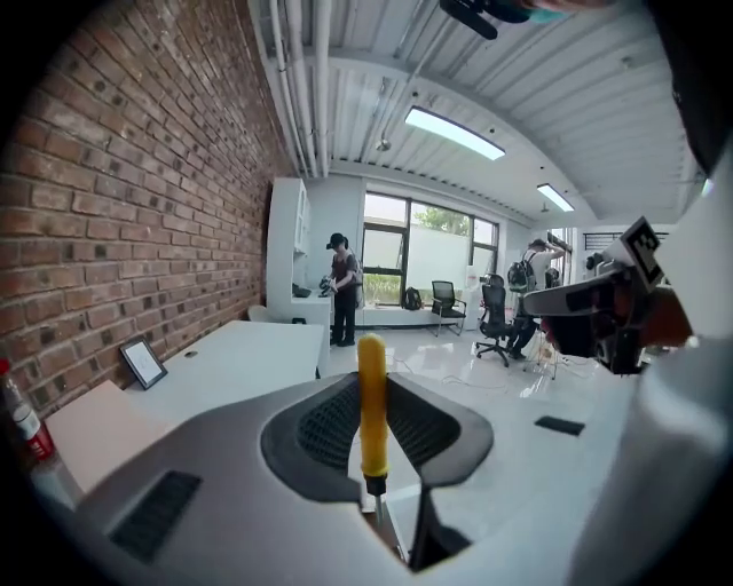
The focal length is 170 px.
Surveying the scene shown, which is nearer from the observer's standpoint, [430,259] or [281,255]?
[281,255]

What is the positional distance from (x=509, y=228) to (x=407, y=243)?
3.389 metres

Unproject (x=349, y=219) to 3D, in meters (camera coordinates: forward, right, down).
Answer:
(3.115, -0.341, -1.449)

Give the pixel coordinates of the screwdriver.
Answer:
(371, 400)

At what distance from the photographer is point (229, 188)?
0.839 meters

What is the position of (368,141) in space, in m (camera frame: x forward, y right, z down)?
(2.219, 0.003, -2.445)

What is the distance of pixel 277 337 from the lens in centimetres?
89.8

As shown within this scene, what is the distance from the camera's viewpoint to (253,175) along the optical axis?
1111mm

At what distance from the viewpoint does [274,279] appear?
157.1 cm

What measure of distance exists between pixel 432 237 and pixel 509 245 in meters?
2.599

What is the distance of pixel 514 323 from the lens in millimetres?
2166

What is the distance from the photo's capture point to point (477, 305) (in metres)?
3.653

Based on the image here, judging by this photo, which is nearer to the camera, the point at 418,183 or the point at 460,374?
the point at 460,374

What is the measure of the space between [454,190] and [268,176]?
3833 millimetres

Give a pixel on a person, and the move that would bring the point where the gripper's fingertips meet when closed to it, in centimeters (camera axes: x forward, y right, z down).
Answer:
[340, 288], offset (223.4, -37.9, -14.5)

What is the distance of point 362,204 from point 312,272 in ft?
5.336

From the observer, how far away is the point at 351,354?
2.368 m

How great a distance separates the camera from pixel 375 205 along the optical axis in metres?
3.494

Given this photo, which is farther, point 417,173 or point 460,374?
point 417,173
